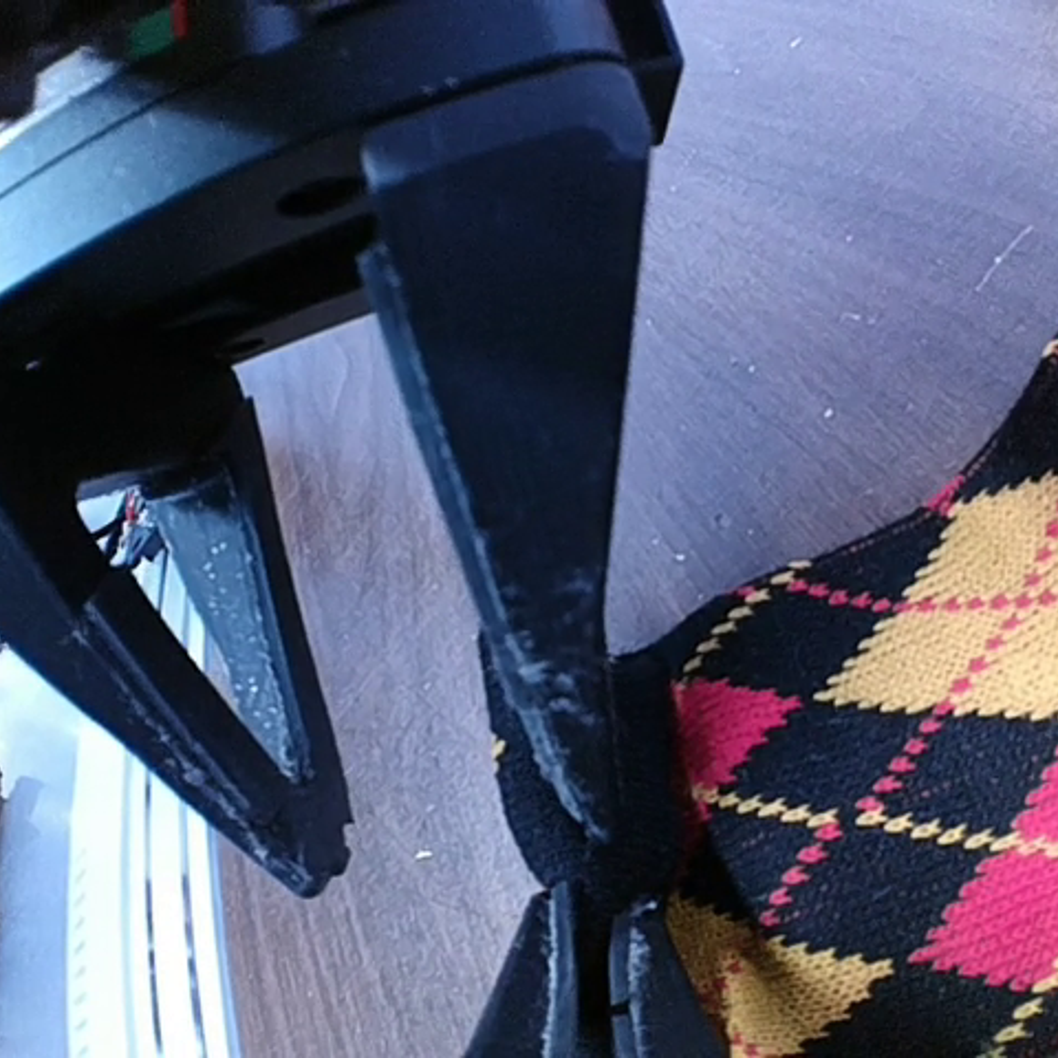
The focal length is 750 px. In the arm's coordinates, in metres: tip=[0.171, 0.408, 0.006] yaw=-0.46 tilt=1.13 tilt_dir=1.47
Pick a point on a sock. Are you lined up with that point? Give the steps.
Sock: pixel (1017, 730)
Spot straight below the gripper: (620, 925)
Offset right in the image ≈ 0.058 m
Offset up in the image ≈ 0.015 m
Image right, in the arm's axes = (cos(yaw), sin(yaw)) = (cos(-0.46), sin(-0.46)) = (0.896, -0.444)
Image up, in the arm's axes = (-sin(yaw), cos(yaw)) = (0.444, 0.896)
Move = offset right × image right + offset up × image up = 0.058 × (0.896, -0.444) + 0.015 × (0.444, 0.896) = (0.059, -0.012) m
New position = tip + move = (0.171, 0.408) + (0.059, -0.012) = (0.230, 0.396) m
Length of the move = √(0.059² + (-0.012)²) = 0.060 m
Lined up (within 0.02 m)? 0.060 ≥ 0.02, so no
